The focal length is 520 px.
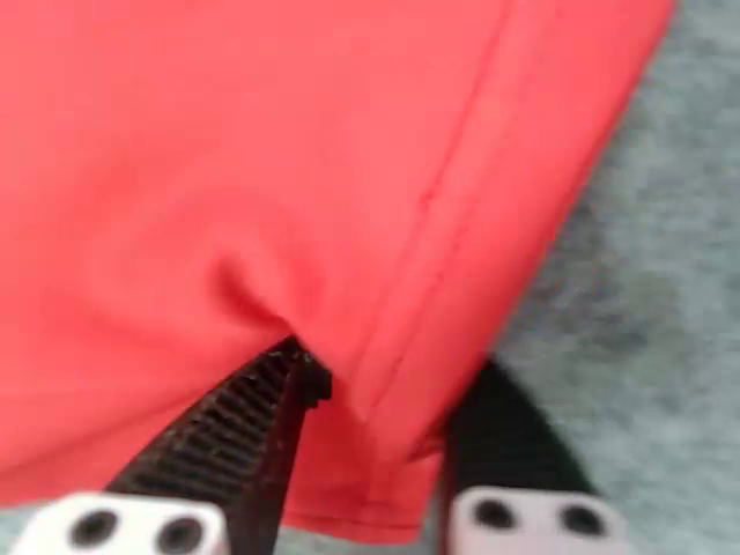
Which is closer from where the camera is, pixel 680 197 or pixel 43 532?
pixel 43 532

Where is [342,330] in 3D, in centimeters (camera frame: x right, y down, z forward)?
(-0.5, 1.3, 11.8)

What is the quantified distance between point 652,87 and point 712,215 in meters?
0.03

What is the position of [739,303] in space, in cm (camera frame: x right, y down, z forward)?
(8.3, 0.7, 11.6)

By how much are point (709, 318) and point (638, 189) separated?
36 mm

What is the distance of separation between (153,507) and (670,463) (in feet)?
0.42

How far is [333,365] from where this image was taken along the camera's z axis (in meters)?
0.12

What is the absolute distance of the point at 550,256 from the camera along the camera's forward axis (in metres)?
0.11

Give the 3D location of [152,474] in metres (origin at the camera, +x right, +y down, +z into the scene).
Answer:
(-0.034, 0.032, 0.084)

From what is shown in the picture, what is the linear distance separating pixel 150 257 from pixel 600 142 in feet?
0.32

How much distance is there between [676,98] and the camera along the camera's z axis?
0.10 metres

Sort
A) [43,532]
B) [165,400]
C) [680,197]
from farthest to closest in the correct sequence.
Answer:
[165,400], [680,197], [43,532]

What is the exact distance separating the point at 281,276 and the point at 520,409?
57mm

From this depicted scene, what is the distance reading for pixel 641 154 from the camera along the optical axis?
0.10 meters

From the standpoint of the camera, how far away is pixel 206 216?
11.5 centimetres

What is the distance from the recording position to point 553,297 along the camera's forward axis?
118mm

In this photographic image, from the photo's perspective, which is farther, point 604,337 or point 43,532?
point 604,337

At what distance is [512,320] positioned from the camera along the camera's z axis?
0.12m

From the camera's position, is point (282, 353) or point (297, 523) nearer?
point (282, 353)

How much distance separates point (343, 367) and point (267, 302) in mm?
23

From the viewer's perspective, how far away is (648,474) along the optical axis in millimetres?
139

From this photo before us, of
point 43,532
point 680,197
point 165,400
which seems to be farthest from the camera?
point 165,400

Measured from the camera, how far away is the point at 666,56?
0.10 m
